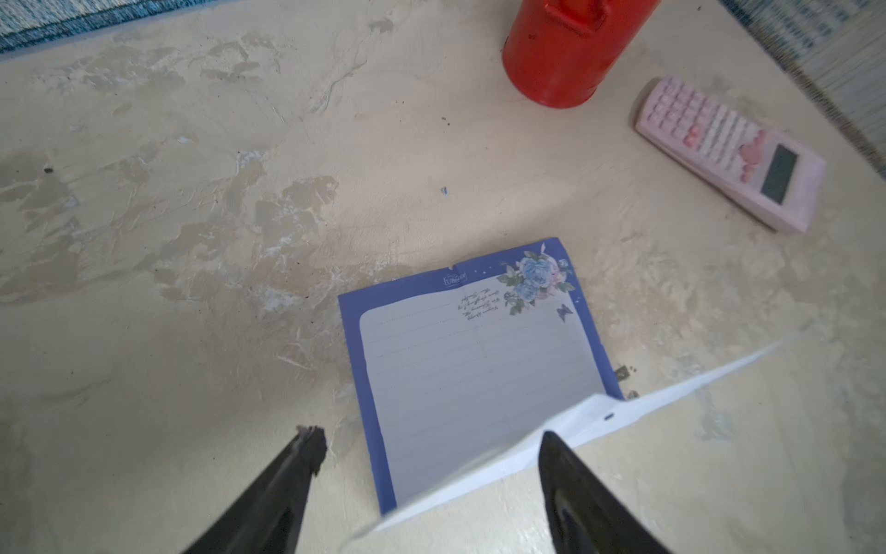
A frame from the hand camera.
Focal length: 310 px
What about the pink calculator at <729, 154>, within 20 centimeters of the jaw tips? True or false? False
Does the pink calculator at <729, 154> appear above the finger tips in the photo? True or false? True.
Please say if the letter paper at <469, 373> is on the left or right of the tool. From what I can see, right.
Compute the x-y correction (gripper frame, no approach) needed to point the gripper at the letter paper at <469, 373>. Shift 2.5 centimeters right and 5.5 centimeters down.
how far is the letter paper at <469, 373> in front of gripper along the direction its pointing The letter paper at <469, 373> is 8.4 centimeters ahead.
